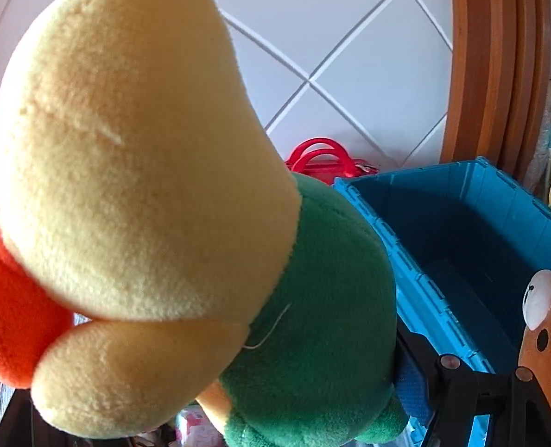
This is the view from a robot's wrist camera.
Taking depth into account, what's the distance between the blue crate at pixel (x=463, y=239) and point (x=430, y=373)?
695 mm
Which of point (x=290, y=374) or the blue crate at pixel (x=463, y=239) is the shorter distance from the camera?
point (x=290, y=374)
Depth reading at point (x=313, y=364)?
76 mm
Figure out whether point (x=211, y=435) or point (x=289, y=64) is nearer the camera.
point (x=211, y=435)
